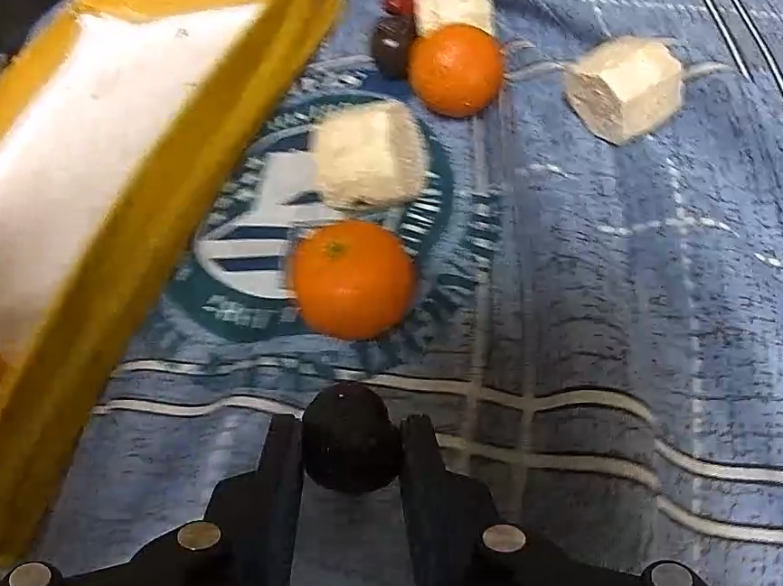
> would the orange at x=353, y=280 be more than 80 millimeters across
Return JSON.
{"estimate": false}
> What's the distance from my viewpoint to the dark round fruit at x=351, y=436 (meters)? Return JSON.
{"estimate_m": 0.112}
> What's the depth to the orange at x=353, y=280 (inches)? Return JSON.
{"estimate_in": 5.8}
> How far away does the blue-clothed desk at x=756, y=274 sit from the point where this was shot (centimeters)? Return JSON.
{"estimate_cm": 12.5}
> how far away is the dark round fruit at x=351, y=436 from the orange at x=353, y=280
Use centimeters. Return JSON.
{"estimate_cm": 4.9}
